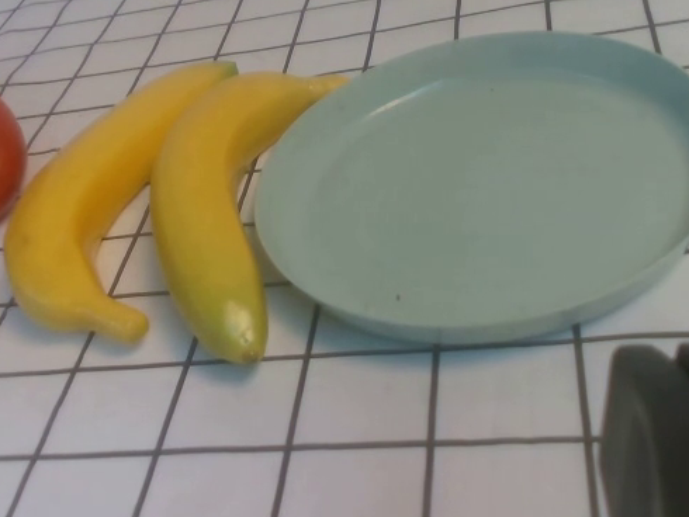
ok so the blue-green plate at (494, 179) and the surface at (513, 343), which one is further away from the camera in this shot The farther one is the blue-green plate at (494, 179).
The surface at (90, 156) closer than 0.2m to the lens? No
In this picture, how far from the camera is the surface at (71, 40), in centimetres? The camera is 57.3cm from the surface at (71, 40).
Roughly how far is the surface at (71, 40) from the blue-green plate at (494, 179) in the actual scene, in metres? That's roughly 0.356m.
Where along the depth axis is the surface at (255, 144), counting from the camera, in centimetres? Maybe 38.2cm.
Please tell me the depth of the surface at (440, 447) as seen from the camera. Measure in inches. Depth: 10.3in.
